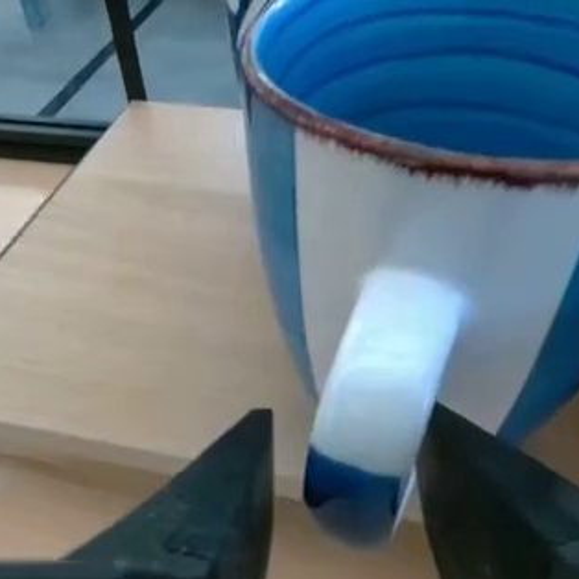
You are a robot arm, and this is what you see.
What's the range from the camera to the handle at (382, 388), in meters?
Around 0.09 m.
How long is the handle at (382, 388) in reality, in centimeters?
Around 4 cm.
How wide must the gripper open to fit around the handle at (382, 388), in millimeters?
Around 16 mm.
